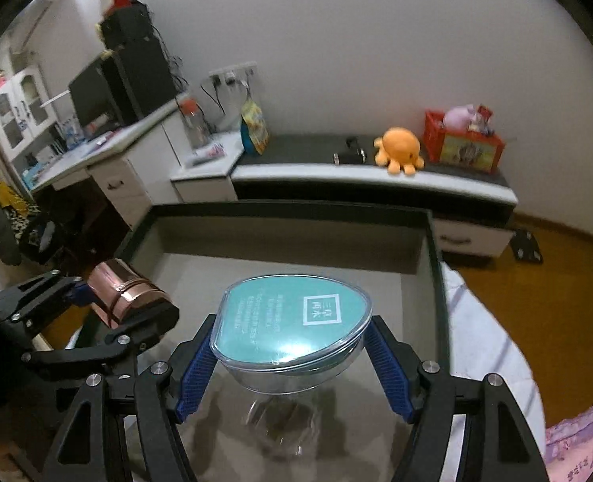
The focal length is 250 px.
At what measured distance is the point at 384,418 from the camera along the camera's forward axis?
123mm

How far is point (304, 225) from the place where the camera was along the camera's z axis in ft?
0.670

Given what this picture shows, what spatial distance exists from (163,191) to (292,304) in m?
1.022

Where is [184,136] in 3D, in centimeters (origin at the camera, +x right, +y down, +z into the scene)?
(-52.0, -49.7, 99.3)

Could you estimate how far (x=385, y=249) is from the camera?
0.197 m

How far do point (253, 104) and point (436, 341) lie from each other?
108.4cm

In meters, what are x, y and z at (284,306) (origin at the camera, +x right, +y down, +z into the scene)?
(-0.005, 0.027, 0.099)

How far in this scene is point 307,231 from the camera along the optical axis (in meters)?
0.207

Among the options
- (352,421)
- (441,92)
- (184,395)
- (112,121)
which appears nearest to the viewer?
(184,395)

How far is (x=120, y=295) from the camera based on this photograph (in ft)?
0.362

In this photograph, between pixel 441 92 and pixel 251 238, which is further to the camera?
pixel 441 92

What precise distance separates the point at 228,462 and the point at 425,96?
1181 millimetres

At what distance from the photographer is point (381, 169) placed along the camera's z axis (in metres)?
0.804

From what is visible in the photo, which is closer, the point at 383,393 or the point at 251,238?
the point at 383,393

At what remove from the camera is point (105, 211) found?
1.753 metres

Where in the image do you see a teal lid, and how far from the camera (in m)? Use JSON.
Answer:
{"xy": [294, 322], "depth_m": 0.092}

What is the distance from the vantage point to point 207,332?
9.3 cm

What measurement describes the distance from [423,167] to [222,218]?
833 mm
